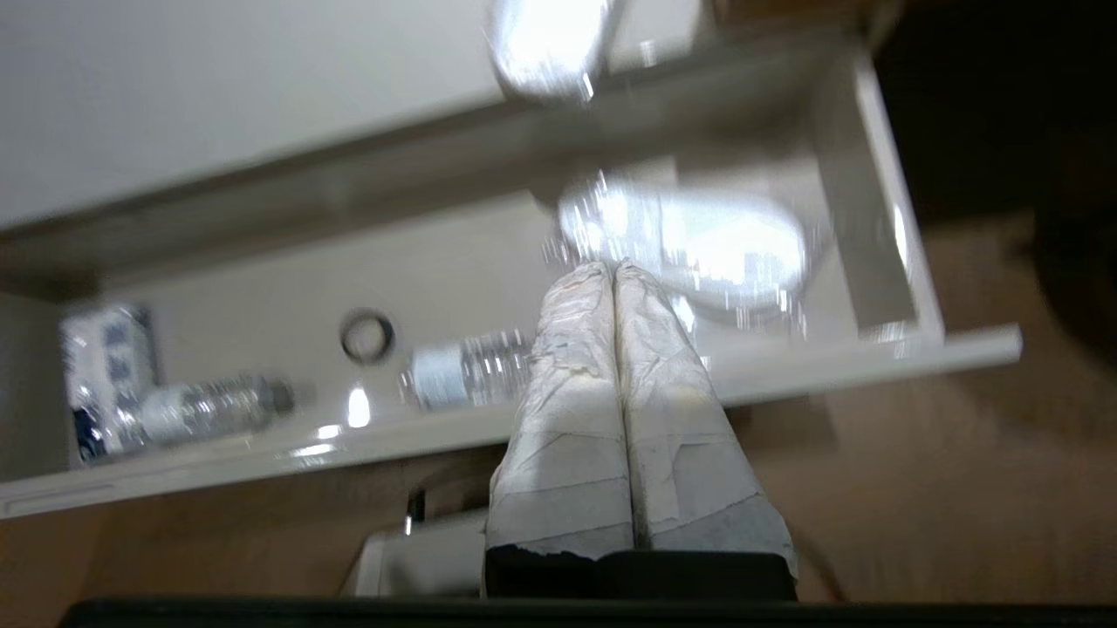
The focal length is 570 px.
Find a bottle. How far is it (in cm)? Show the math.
Location: (192, 411)
Edge pixels: (140, 419), (292, 398)
Size in the image = sqrt((292 - 140)^2 + (419 - 398)^2) = 153 px
True size ≈ 19.5 cm
Depth = focal length * true size / size in the image = 570 * 19.5 / 153 = 72.6 cm
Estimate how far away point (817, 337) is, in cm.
60.9
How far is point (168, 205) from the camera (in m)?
0.583
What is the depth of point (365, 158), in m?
0.567
